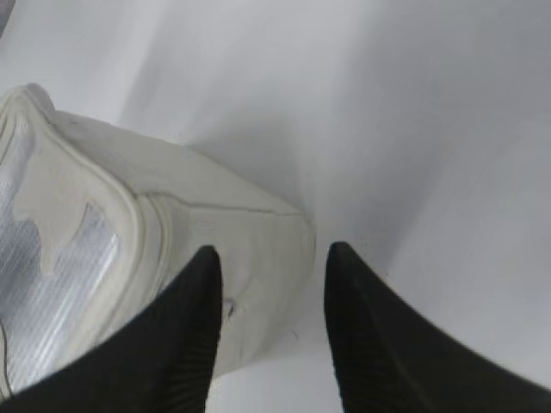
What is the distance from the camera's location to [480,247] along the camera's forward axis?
21.3 centimetres

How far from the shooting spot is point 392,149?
0.251m

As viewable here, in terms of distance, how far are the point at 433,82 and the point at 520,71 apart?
0.141ft

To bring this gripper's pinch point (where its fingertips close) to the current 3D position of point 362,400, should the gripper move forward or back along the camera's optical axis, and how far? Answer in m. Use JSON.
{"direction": "back", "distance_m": 0.040}

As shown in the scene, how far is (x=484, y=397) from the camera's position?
0.056m

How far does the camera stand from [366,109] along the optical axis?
26.6 centimetres

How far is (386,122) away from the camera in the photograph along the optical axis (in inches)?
10.09

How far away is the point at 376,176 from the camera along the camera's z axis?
0.834ft

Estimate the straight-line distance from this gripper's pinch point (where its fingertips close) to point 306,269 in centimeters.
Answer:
14.3

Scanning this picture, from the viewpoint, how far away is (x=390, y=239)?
0.241 meters

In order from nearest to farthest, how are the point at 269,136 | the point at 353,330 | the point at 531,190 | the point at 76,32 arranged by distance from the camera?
the point at 353,330 < the point at 531,190 < the point at 269,136 < the point at 76,32

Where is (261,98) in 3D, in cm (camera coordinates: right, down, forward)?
(-1.2, -7.0, 31.8)

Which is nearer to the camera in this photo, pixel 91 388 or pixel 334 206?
pixel 91 388

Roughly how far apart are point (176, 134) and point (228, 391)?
0.207m

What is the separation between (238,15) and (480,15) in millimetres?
189

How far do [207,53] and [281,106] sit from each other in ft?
0.331

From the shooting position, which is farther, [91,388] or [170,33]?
[170,33]

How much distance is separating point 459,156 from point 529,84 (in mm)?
47

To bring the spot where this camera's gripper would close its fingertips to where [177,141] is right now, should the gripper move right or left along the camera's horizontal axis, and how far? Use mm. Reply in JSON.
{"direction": "left", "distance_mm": 84}

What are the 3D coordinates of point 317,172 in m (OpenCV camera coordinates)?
(0.026, -0.012, 0.278)

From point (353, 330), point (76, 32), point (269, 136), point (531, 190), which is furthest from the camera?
point (76, 32)

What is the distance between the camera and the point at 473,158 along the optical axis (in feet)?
0.731

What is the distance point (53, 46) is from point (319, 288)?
466mm

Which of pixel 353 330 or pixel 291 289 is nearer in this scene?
pixel 353 330

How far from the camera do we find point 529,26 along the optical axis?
218mm

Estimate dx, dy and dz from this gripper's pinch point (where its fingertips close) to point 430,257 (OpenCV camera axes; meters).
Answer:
(0.083, 0.010, 0.106)

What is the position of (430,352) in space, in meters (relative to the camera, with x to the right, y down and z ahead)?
(0.025, 0.026, 0.069)
